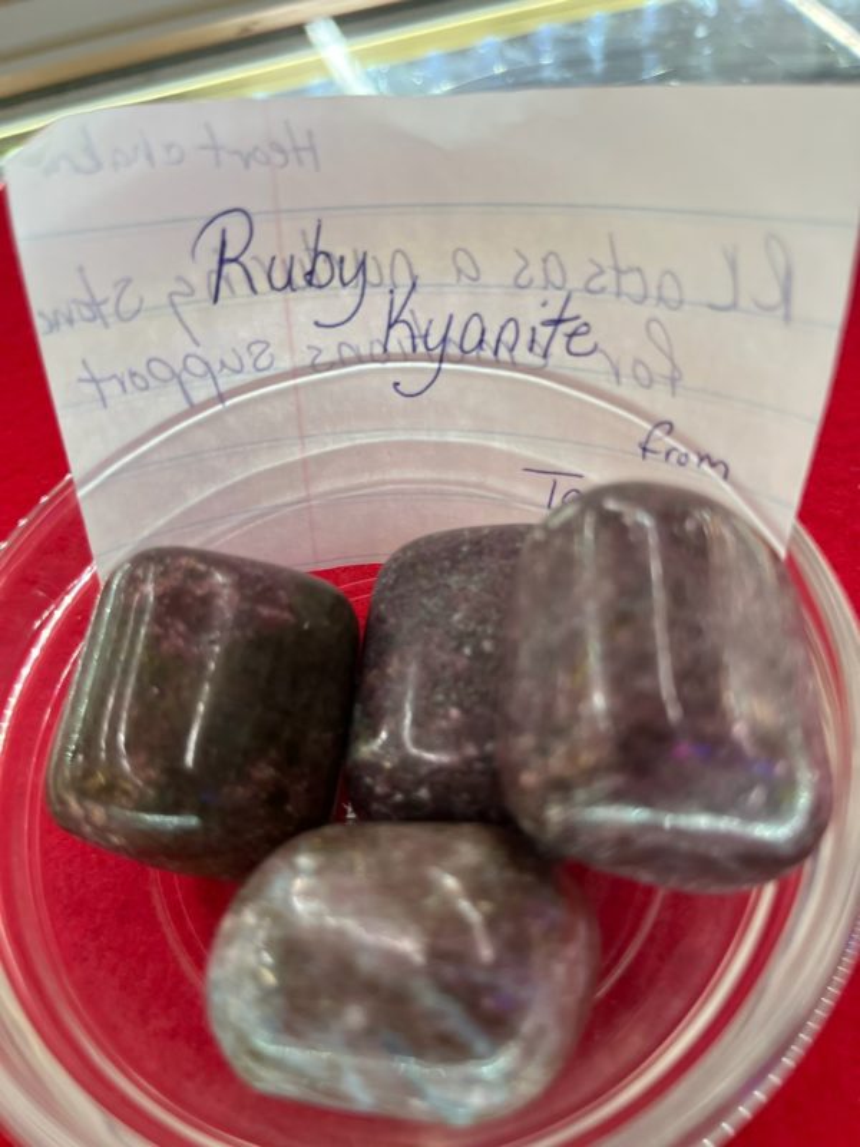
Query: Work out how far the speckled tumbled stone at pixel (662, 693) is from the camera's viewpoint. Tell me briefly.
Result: The speckled tumbled stone at pixel (662, 693) lies at roughly 11.5 cm from the camera.
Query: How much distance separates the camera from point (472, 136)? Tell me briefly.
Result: Point (472, 136) lies at roughly 13.6 cm from the camera.
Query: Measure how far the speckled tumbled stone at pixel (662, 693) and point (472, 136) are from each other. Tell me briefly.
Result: Between the speckled tumbled stone at pixel (662, 693) and point (472, 136), the distance is 4.8 cm.
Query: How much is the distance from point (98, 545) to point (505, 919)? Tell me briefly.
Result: The vector from point (98, 545) to point (505, 919) has a length of 5.6 cm.
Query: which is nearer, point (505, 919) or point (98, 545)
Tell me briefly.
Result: For point (505, 919) versus point (98, 545), closer to the camera is point (505, 919).
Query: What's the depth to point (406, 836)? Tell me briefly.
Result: Point (406, 836) is at a depth of 12.2 cm.
